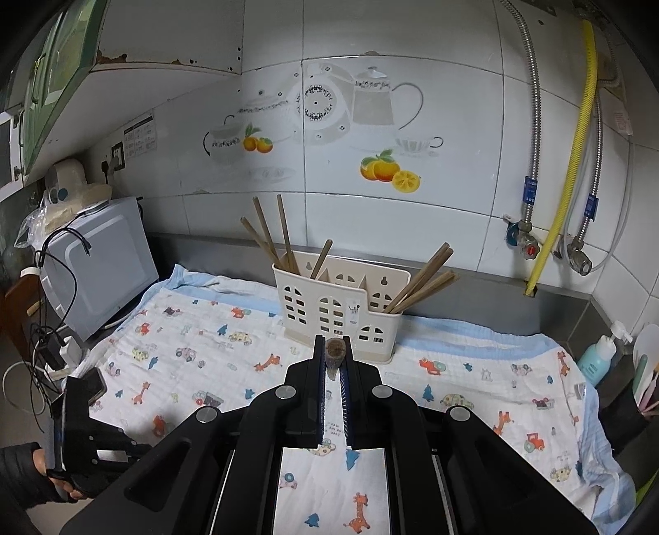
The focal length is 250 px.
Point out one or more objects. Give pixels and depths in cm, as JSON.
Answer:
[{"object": "cream utensil holder", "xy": [337, 306], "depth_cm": 35.0}]

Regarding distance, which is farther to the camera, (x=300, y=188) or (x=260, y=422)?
(x=300, y=188)

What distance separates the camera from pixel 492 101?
25.7 centimetres

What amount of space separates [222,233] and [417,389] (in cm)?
51.3

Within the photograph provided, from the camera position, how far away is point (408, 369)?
0.375 m

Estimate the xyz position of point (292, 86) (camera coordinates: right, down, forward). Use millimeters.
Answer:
(-62, -331, 337)

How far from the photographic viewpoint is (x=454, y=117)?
0.972 ft

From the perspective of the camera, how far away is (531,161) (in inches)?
11.05

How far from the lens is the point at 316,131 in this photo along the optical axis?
1.226ft

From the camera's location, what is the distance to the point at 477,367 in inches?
14.25

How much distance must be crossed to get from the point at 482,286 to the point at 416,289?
0.210m

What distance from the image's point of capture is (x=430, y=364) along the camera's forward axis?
0.380 m

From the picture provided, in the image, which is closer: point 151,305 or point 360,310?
point 360,310

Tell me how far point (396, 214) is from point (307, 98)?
254 mm

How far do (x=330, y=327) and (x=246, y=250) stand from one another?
0.257 m

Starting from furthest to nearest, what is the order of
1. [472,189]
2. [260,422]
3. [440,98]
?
[472,189], [440,98], [260,422]

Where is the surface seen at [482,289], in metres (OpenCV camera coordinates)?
(0.281, 0.017, 0.404)

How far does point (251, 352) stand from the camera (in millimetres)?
409
